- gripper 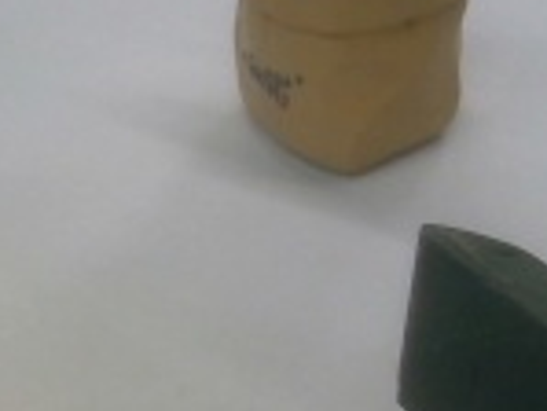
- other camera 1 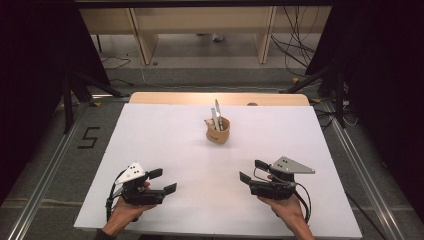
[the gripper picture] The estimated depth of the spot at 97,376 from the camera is 0.237 metres.
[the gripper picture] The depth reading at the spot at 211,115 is 0.342 metres.
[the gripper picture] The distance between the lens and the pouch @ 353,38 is 0.267 metres.
